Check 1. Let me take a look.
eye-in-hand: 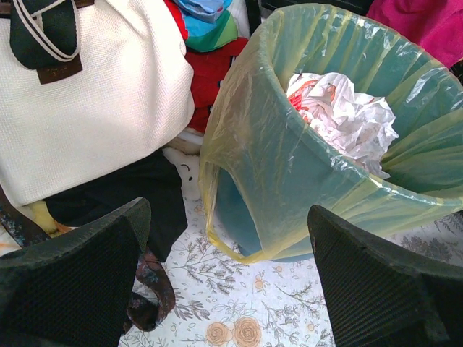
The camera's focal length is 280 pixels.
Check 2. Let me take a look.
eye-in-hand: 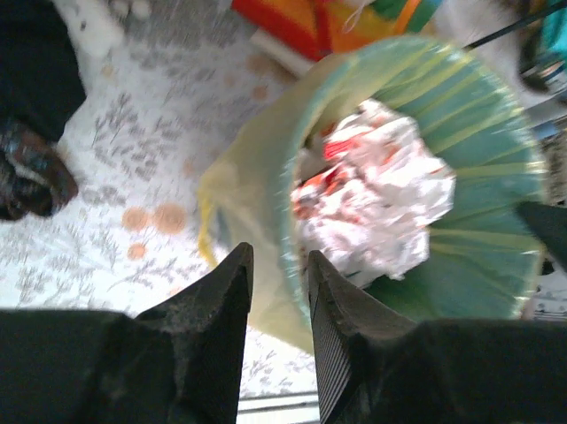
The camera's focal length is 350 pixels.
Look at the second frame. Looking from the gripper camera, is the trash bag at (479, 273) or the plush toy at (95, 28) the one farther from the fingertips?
plush toy
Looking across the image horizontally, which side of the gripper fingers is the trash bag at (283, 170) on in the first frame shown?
right
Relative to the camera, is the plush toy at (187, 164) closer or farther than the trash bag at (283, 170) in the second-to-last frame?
farther
